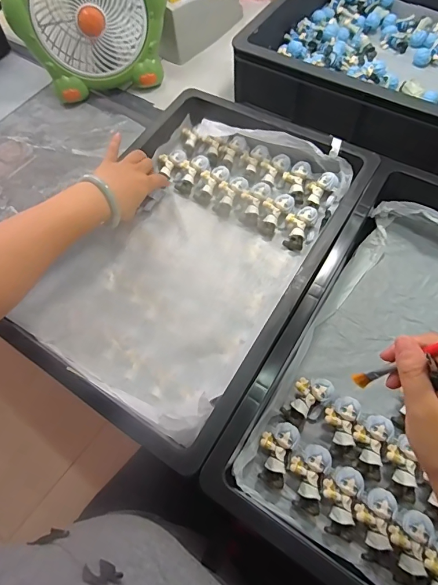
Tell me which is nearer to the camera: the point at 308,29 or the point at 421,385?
the point at 421,385

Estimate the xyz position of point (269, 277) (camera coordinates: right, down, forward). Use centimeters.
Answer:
(6.3, -2.1, 48.2)

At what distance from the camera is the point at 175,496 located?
0.606 m

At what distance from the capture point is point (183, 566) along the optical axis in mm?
285

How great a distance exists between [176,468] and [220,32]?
0.828 metres

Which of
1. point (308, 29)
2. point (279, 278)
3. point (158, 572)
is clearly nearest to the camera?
point (158, 572)

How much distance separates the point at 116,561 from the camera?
253 mm

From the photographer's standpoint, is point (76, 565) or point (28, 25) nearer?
point (76, 565)

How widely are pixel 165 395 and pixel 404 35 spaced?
781mm

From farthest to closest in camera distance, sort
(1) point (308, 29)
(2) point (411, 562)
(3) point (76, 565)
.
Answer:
(1) point (308, 29), (2) point (411, 562), (3) point (76, 565)

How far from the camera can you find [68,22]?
64.9 cm

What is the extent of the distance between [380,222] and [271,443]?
334mm

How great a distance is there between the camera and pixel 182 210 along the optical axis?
528mm

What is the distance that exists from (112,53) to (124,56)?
24 millimetres

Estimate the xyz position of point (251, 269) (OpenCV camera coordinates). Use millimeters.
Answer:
(40, -31, 487)

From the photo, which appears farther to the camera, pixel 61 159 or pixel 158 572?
pixel 61 159

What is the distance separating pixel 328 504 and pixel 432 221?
366 millimetres

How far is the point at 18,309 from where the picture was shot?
0.434 meters

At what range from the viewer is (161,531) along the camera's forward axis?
12.00 inches

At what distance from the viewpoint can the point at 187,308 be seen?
0.469 m

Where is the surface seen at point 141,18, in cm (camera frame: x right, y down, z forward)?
(-13.1, -46.1, 60.5)

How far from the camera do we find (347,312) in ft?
1.610

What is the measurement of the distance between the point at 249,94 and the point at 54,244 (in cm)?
44.7
